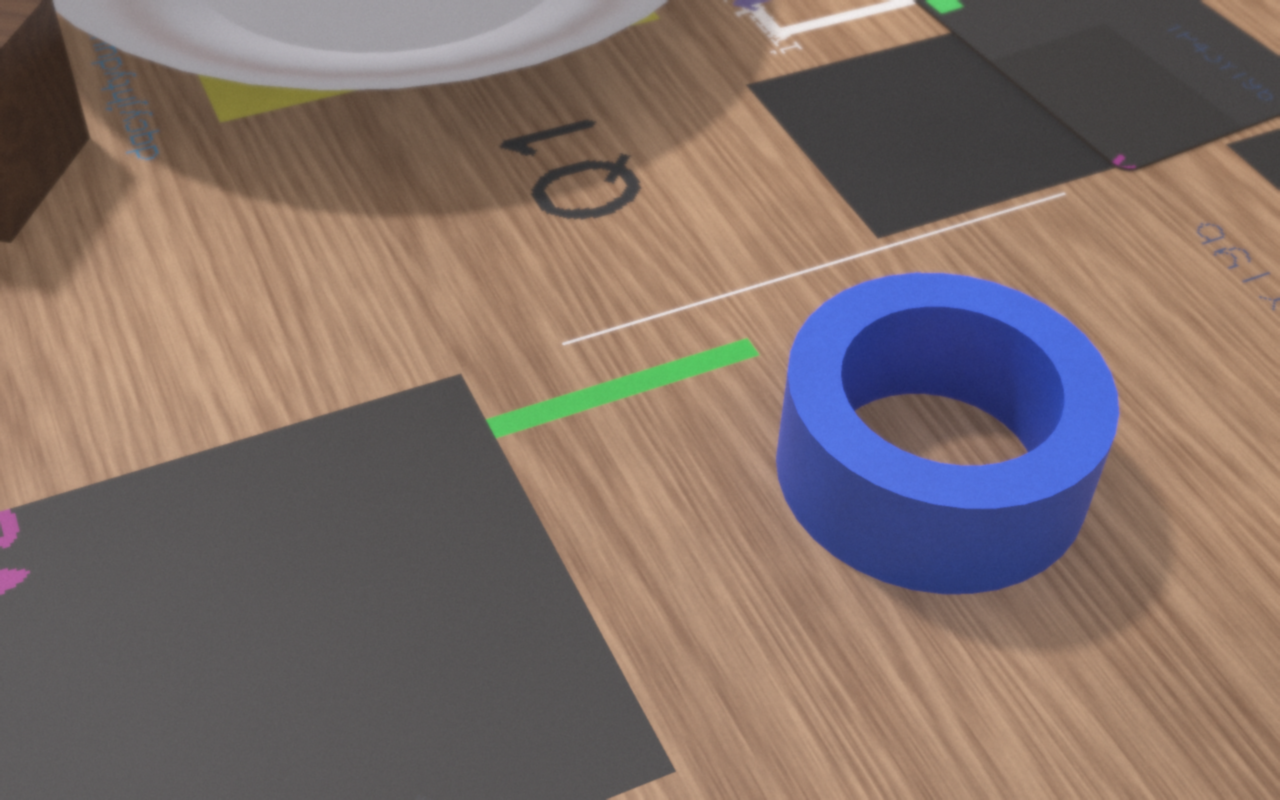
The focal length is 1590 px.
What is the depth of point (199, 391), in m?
0.249
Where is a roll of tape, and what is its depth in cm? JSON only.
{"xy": [926, 501], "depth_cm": 21.2}
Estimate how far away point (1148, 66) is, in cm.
31.7
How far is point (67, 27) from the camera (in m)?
0.317
